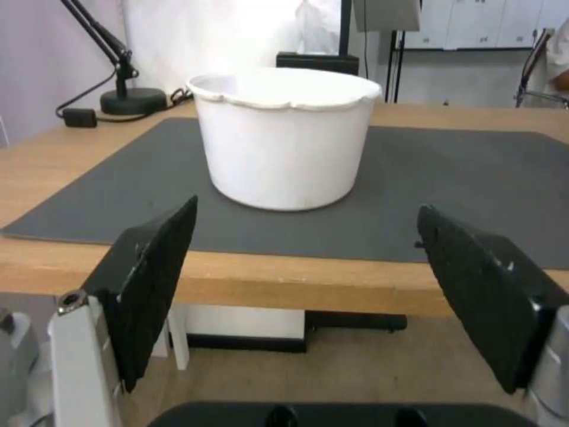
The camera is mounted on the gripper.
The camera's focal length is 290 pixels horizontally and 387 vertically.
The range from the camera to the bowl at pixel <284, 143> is 28.6 centimeters.
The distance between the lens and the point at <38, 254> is 26.3 centimeters.
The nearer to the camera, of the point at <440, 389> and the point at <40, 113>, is the point at <40, 113>.
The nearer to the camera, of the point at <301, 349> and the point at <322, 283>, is the point at <322, 283>.
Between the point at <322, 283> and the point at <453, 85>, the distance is 325.0 centimeters.
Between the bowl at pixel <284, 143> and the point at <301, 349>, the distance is 99.3 centimeters.
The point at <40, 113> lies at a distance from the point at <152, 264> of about 102.2 centimeters.
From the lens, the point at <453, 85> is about 285.5 centimeters away.
